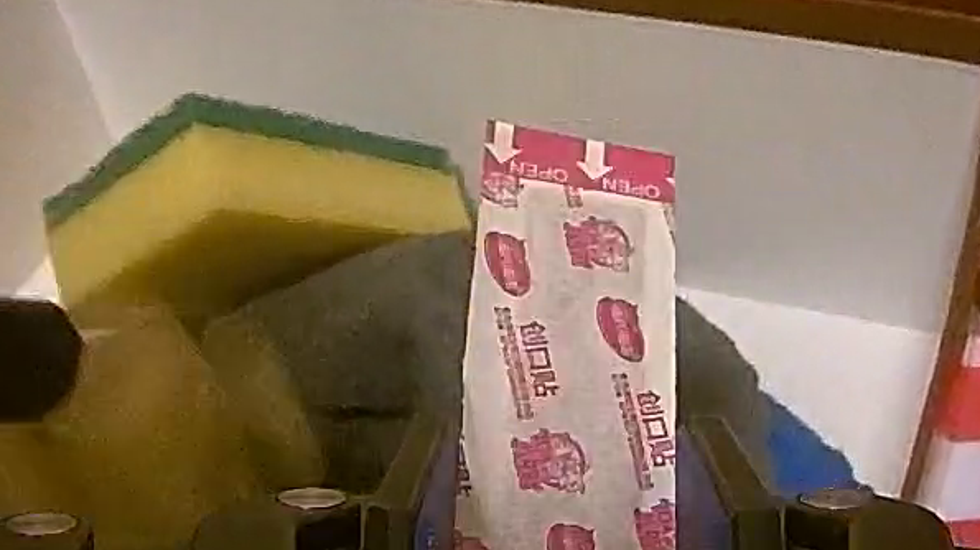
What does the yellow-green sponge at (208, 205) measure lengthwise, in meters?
That's around 0.104 m.
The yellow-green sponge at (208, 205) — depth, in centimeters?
29.6 cm.
